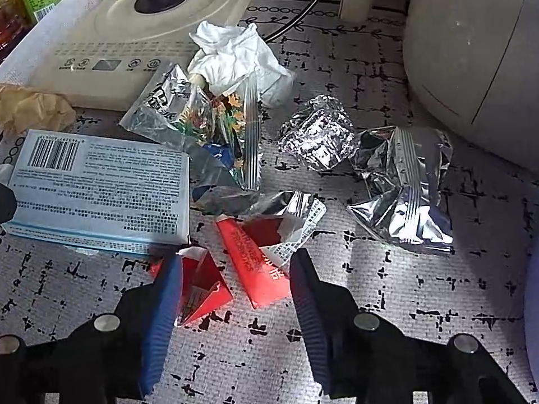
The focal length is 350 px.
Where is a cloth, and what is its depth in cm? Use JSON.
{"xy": [229, 54], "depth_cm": 20.9}
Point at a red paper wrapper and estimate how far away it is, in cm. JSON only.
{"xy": [266, 284], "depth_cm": 15.3}
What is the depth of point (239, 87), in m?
0.21
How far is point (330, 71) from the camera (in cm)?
26.5
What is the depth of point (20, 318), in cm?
17.1
